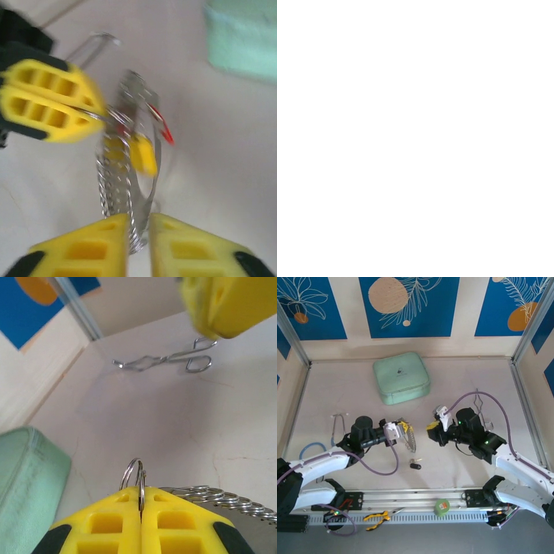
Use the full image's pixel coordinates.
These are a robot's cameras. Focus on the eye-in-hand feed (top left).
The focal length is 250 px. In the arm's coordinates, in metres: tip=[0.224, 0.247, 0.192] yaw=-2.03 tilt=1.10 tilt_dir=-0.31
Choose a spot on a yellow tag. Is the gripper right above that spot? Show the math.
Yellow tag: pixel (142, 156)
Where the gripper would land: (188, 275)
Offset right in the picture ≈ -0.013 m
Offset up in the picture ≈ 0.064 m
Picture right, in the arm's axes = (cos(yaw), sin(yaw)) = (cos(-2.03), sin(-2.03)) = (-0.443, -0.896)
Picture up, in the arm's axes = (-sin(yaw), cos(yaw)) = (0.896, -0.443)
Move = offset right × picture right + offset up × picture up = -0.013 × (-0.443, -0.896) + 0.064 × (0.896, -0.443) = (0.063, -0.017) m
New position = tip + move = (0.224, 0.247) + (0.063, -0.017) = (0.287, 0.230) m
Distance to move = √(0.063² + (-0.017)²) = 0.065 m
Lined up (within 0.02 m)? 0.065 ≥ 0.02, so no
